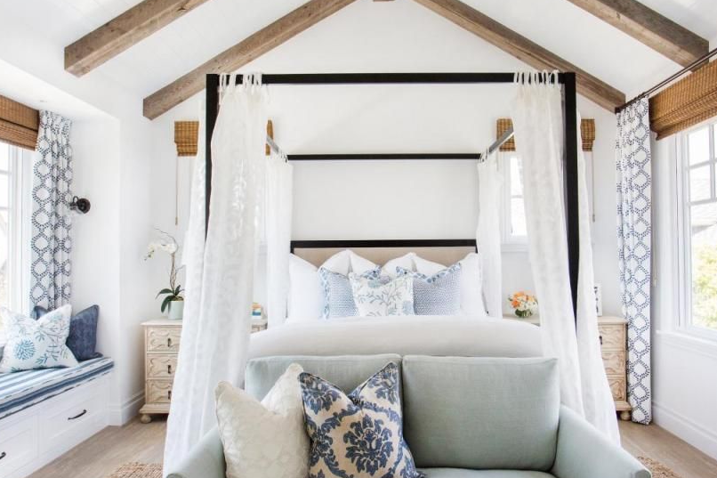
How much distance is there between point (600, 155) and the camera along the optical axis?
4056 millimetres

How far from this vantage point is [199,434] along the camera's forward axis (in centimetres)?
201

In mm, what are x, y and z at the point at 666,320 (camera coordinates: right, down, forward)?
(2245, 589, 3462)

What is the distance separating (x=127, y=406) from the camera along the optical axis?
3.69m

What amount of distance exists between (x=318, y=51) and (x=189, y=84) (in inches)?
44.3

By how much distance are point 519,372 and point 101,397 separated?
9.93ft

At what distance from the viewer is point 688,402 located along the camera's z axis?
3138 mm

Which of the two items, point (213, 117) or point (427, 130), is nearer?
point (213, 117)

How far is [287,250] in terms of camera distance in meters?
3.76

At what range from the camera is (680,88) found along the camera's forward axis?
3.06 meters

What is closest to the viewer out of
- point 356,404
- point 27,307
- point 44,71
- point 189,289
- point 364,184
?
point 356,404

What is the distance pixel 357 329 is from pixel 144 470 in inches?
64.5

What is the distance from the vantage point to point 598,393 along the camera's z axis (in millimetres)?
2054

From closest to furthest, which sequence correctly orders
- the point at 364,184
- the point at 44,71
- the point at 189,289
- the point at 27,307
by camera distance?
the point at 189,289 → the point at 44,71 → the point at 27,307 → the point at 364,184

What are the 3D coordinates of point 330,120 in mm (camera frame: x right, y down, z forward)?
(-238, -1023, 4197)

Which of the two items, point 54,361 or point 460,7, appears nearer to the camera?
point 54,361

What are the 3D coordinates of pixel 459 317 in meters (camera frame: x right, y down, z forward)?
(0.51, 0.40, 2.44)

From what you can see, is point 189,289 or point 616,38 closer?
point 189,289

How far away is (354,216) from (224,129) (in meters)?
2.11

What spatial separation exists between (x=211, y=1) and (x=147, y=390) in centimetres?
282

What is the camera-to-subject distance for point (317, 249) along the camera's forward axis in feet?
13.3

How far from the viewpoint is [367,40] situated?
13.8 feet

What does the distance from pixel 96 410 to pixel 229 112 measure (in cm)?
255
